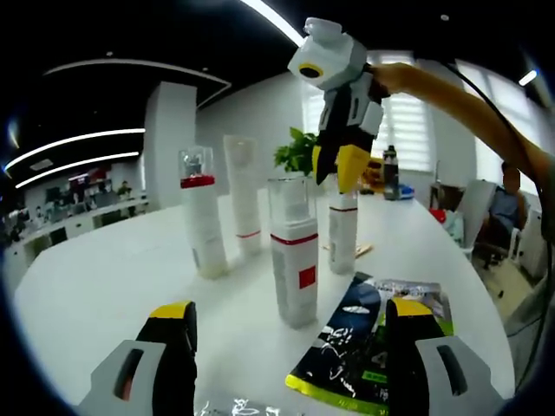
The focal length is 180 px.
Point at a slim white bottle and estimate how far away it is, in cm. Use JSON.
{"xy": [293, 223], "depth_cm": 11.7}
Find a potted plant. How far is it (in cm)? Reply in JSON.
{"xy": [296, 155], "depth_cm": 89.5}
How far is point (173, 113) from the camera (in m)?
2.038
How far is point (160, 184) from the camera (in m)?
2.084
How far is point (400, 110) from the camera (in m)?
1.689
